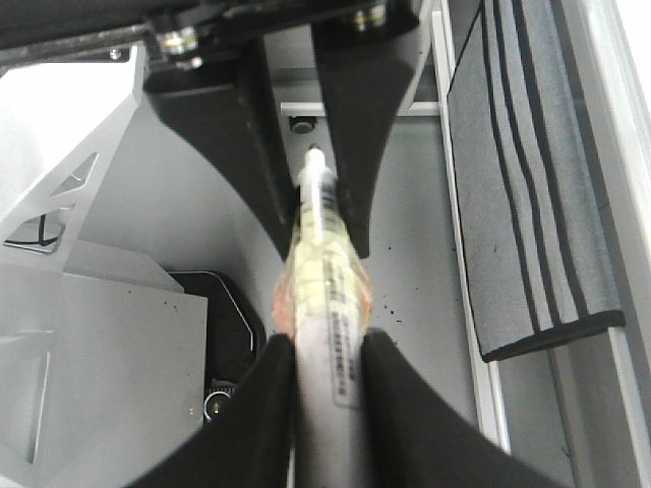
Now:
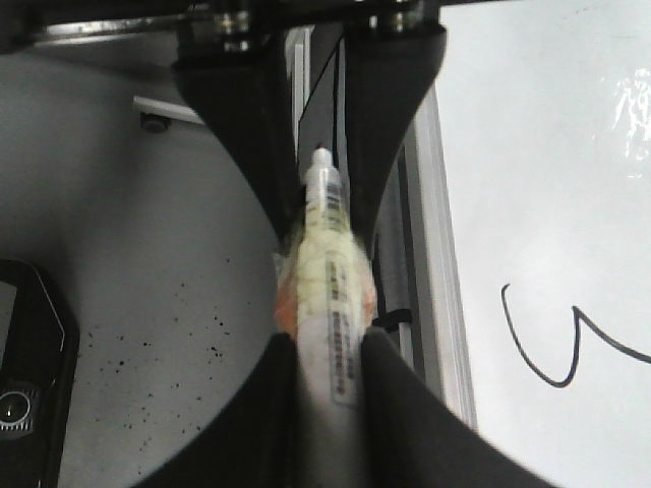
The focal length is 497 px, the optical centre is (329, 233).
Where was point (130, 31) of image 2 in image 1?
moved
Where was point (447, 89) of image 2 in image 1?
[641, 36]
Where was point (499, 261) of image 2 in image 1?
out of view
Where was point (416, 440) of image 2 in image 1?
on the gripper
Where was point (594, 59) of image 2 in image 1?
out of view
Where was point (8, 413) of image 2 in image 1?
[216, 411]
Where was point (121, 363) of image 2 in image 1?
hidden
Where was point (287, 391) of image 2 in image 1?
on the gripper
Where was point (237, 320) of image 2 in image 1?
[406, 308]
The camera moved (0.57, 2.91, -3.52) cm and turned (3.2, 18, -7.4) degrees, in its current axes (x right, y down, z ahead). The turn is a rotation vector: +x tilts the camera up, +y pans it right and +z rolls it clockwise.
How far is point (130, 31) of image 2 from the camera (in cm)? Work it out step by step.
In image 1: it moved, so can't triangulate
Depth by eye ≈ 12.2 cm
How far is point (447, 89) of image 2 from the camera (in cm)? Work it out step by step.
In image 1: (641, 36)
Lens distortion: small
Without the rotation = (641, 36) rotated by (-3.2, -18, 7.4) degrees = (468, 117)
Disparity in y = 117 − 89 = 28 px
Pixels from centre = 117 − 233 = -116 px
Depth = (focal length × move down − pixels from centre × move ahead) ÷ disparity = (497 × 2.91 − (-116) × (-3.52)) ÷ 28 = (1446.27 − 408.32) ÷ 28 = 1037.95 ÷ 28 = 37.1 cm
